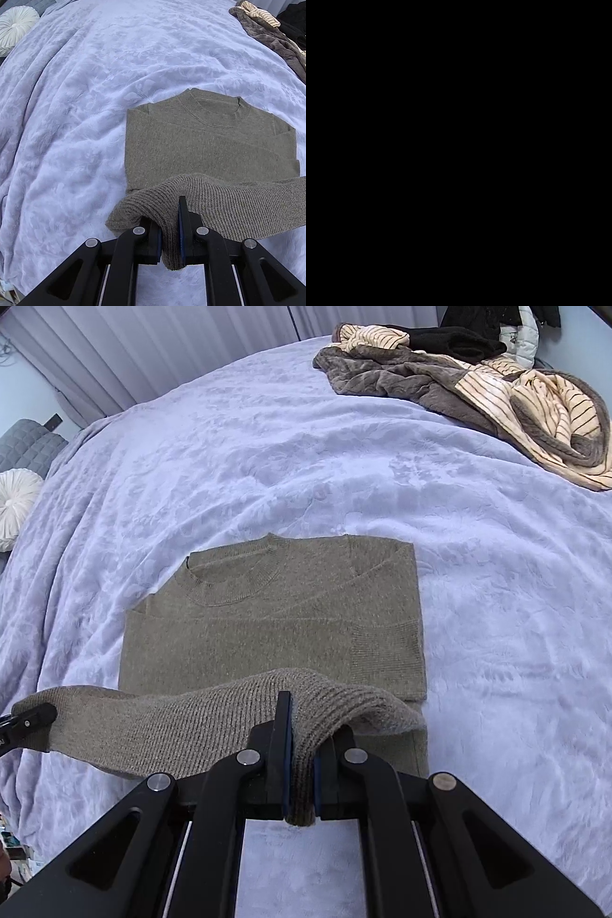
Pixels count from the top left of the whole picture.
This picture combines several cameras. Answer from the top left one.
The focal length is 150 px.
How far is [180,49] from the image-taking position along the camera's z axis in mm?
389

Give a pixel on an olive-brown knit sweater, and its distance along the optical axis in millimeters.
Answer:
[207, 145], 297 millimeters

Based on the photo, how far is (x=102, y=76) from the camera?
0.38m

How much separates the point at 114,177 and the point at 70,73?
338 millimetres

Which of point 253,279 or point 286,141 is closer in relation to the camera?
point 253,279

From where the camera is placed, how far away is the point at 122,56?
388 millimetres

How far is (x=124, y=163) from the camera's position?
29.7cm

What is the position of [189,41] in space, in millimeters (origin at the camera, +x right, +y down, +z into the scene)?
(106, -369, 400)

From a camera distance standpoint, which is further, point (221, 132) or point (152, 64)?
point (152, 64)

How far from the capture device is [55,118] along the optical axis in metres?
0.32

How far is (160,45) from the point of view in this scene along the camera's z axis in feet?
1.31

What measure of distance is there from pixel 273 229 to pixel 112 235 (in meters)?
0.27

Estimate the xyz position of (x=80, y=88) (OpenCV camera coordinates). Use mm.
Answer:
(-203, -177, 362)

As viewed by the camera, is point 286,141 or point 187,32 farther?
point 187,32

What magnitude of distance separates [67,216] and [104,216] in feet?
0.29

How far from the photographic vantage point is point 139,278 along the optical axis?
0.23m

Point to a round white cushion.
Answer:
[11, 31]

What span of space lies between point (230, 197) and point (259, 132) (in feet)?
0.88

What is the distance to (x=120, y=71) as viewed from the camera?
0.37 metres

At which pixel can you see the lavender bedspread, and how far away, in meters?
(70, 115), 0.344 meters
